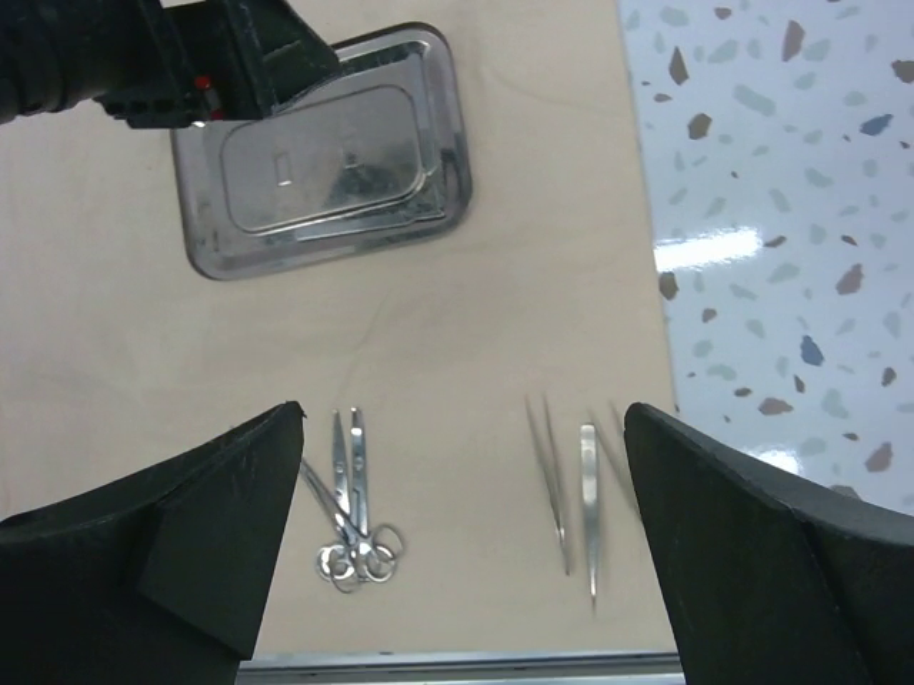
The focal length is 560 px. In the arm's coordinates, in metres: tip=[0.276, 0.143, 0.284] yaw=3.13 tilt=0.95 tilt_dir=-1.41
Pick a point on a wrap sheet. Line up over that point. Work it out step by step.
Wrap sheet: at (500, 284)
Where the gripper would land: (555, 393)
Offset right in the image ~ -0.039 m
Offset up in the image ~ 0.080 m
Image right, in the arm's axes = (cos(yaw), sin(yaw)) = (cos(3.13), sin(3.13)) = (-1.000, 0.012)
Image up, in the arm's axes = (-sin(yaw), cos(yaw)) = (-0.012, -1.000)
Move = offset right * image right + offset up * image up = -0.039 * (-1.000, 0.012) + 0.080 * (-0.012, -1.000) = (0.038, -0.080) m
New position = tip + move = (0.276, 0.143) + (0.038, -0.080) = (0.314, 0.063) m
Distance to move = sqrt(0.038**2 + (-0.080)**2) = 0.089 m
Already lined up (within 0.02 m)? 0.089 >= 0.02, so no
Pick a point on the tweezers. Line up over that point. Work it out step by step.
Tweezers: at (589, 500)
Where the gripper would land: (555, 393)
Offset right in the image ~ 0.023 m
Offset up in the image ~ -0.077 m
Image right, in the arm's axes = (cos(yaw), sin(yaw)) = (cos(3.13), sin(3.13)) = (-1.000, 0.012)
Image up, in the arm's axes = (-sin(yaw), cos(yaw)) = (-0.012, -1.000)
Move = offset right * image right + offset up * image up = 0.023 * (-1.000, 0.012) + (-0.077) * (-0.012, -1.000) = (-0.022, 0.077) m
New position = tip + move = (0.276, 0.143) + (-0.022, 0.077) = (0.254, 0.220) m
Distance to move = sqrt((-0.022)**2 + 0.077**2) = 0.080 m
Already lined up (within 0.02 m)? 0.080 >= 0.02, so no
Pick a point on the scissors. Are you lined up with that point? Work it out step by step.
Scissors: at (350, 493)
Where the gripper would land: (555, 393)
Offset right in the image ~ -0.160 m
Offset up in the image ~ -0.080 m
Image right, in the arm's axes = (cos(yaw), sin(yaw)) = (cos(3.13), sin(3.13)) = (-1.000, 0.012)
Image up, in the arm's axes = (-sin(yaw), cos(yaw)) = (-0.012, -1.000)
Move = offset right * image right + offset up * image up = -0.160 * (-1.000, 0.012) + (-0.080) * (-0.012, -1.000) = (0.161, 0.078) m
New position = tip + move = (0.276, 0.143) + (0.161, 0.078) = (0.437, 0.221) m
Distance to move = sqrt(0.161**2 + 0.078**2) = 0.179 m
Lined up (within 0.02 m)? 0.179 >= 0.02, so no
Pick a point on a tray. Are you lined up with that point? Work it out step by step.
Tray: at (329, 157)
Where the gripper would land: (555, 393)
Offset right in the image ~ -0.174 m
Offset up in the image ~ 0.185 m
Image right, in the arm's axes = (cos(yaw), sin(yaw)) = (cos(3.13), sin(3.13)) = (-1.000, 0.012)
Image up, in the arm's axes = (-sin(yaw), cos(yaw)) = (-0.012, -1.000)
Move = offset right * image right + offset up * image up = -0.174 * (-1.000, 0.012) + 0.185 * (-0.012, -1.000) = (0.172, -0.187) m
New position = tip + move = (0.276, 0.143) + (0.172, -0.187) = (0.448, -0.044) m
Distance to move = sqrt(0.172**2 + (-0.187)**2) = 0.254 m
Lined up (within 0.02 m)? 0.254 >= 0.02, so no
